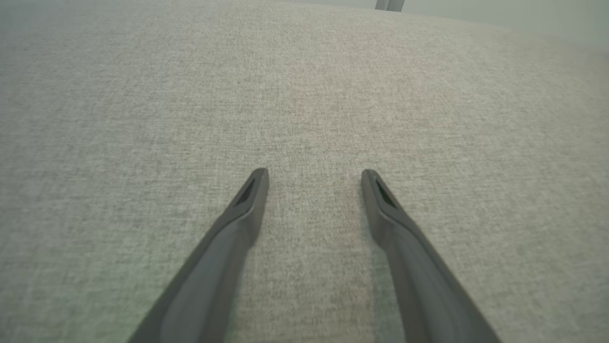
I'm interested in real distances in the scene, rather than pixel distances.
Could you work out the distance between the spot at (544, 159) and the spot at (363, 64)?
122 millimetres.
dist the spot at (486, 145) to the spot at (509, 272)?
68 millimetres.
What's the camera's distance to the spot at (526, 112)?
148 millimetres.
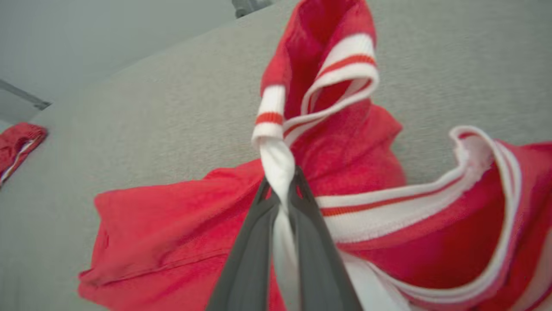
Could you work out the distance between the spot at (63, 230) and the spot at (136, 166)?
140 millimetres.
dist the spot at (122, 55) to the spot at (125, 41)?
68 millimetres.
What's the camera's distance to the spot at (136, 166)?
260 millimetres.
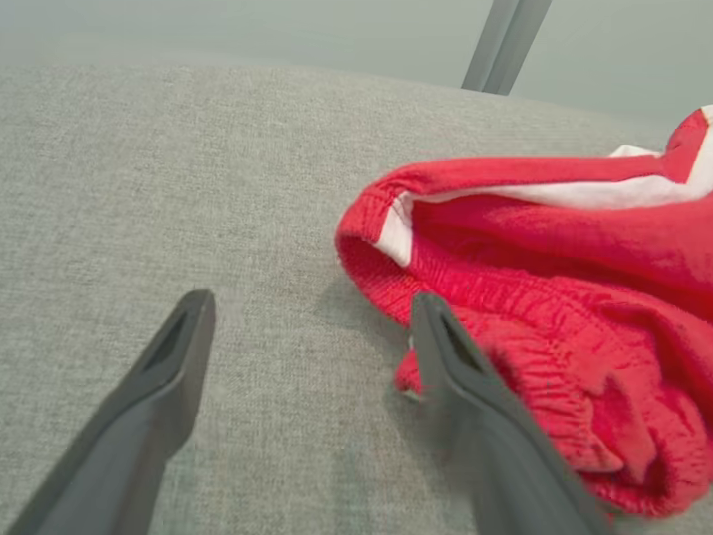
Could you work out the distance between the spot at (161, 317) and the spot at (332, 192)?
102 millimetres.
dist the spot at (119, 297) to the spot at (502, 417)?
136 millimetres.
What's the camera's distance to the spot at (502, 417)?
76 millimetres.
